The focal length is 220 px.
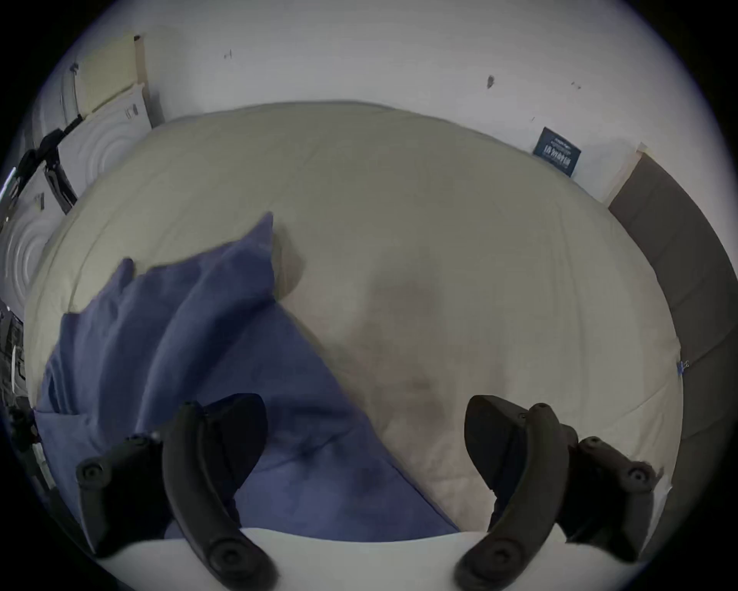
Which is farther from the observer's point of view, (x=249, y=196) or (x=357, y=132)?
(x=357, y=132)

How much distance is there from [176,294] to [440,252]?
20.0cm

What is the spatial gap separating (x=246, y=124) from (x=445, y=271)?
0.510 metres

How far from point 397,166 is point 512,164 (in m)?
0.248

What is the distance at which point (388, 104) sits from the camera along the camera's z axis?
442 mm

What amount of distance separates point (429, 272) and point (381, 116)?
16.20 inches

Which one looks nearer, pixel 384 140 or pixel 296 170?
pixel 296 170

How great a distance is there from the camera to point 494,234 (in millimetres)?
172

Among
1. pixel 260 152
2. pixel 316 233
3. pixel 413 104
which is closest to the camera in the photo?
pixel 316 233

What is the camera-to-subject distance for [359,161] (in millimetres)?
219

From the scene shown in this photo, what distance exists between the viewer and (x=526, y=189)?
0.772 ft

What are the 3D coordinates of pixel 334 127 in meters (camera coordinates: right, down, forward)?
(-0.057, -0.275, 0.287)

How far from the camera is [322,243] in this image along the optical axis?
0.494ft

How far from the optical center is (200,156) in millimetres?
239

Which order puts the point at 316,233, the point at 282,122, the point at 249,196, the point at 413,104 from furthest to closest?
1. the point at 413,104
2. the point at 282,122
3. the point at 249,196
4. the point at 316,233

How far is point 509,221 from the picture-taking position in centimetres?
18.6

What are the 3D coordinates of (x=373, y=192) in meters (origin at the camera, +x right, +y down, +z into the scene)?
(0.004, -0.095, 0.185)

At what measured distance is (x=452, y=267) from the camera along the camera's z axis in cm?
15.0

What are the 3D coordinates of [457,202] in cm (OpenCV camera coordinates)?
(8.6, -9.1, 19.0)

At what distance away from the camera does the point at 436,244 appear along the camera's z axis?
0.522 feet

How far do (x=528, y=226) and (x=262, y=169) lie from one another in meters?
0.301

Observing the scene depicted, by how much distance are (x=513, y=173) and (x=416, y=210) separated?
0.238 m

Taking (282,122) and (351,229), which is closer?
(351,229)
